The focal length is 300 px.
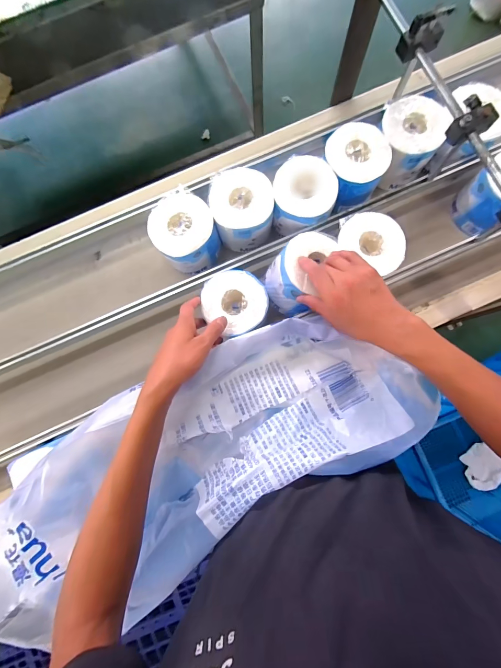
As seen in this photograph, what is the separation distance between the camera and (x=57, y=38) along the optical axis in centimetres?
82.4

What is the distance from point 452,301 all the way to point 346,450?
41.7 centimetres

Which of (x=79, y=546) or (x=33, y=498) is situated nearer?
(x=79, y=546)

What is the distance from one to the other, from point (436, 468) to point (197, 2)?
211.8cm

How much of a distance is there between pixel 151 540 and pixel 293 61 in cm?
264.1

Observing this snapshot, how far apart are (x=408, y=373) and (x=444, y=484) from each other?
58.72 inches

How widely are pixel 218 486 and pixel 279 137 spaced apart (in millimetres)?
699

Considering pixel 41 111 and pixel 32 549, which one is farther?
pixel 41 111

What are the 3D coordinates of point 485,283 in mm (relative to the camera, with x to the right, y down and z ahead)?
(475, -102, 600)

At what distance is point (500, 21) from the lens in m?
1.75

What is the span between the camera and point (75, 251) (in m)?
0.64

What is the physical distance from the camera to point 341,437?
39.9cm

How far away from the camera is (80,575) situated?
30.3cm

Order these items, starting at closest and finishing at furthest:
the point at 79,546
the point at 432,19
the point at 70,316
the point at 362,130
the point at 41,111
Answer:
the point at 79,546 < the point at 432,19 < the point at 362,130 < the point at 70,316 < the point at 41,111

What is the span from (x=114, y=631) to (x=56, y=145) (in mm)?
2182

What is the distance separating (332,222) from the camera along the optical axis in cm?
54.6

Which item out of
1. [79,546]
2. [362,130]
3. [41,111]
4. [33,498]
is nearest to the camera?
[79,546]

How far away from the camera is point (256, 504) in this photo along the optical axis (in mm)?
359

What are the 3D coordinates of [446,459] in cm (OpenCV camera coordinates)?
(99.6, 63.5, 150.4)

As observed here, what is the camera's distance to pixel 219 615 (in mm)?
239

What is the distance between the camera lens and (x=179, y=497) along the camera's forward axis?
0.46 metres

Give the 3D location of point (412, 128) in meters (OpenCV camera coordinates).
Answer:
(0.288, -0.365, 0.527)
